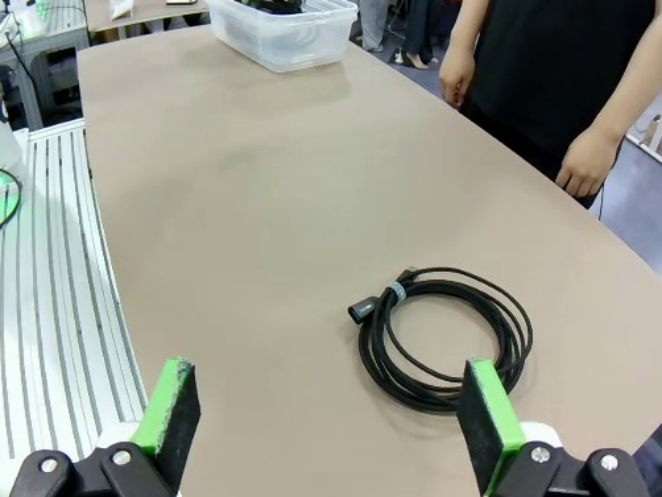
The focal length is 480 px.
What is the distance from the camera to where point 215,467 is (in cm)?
32.6

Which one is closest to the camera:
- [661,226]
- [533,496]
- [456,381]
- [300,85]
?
[533,496]

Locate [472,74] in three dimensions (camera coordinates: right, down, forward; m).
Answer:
(0.295, -0.358, 0.911)

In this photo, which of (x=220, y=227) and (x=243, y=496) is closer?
(x=243, y=496)

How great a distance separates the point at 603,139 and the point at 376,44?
3223 mm

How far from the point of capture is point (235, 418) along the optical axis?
0.359 m

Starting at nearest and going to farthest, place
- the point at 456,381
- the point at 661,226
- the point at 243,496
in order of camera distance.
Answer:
the point at 243,496 → the point at 456,381 → the point at 661,226

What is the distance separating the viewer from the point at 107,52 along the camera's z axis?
0.935m

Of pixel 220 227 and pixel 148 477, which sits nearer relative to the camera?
pixel 148 477

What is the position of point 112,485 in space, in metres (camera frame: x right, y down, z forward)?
(-0.042, 0.047, 0.079)

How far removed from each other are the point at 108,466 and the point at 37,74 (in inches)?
96.55

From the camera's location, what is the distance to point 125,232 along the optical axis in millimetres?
508

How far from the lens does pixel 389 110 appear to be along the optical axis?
77.4cm

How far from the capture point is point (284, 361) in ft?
1.325

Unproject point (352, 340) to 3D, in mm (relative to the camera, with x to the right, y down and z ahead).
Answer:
(20, 84, 426)

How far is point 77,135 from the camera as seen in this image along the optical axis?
94.8 cm

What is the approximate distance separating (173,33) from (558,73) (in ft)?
2.837

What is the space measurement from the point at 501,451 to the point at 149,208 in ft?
1.712

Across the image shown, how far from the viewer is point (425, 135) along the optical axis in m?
0.718

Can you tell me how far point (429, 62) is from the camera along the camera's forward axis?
136.79 inches

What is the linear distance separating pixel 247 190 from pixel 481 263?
0.293 metres

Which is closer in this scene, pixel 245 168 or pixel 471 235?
pixel 471 235

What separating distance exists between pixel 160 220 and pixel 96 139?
246mm
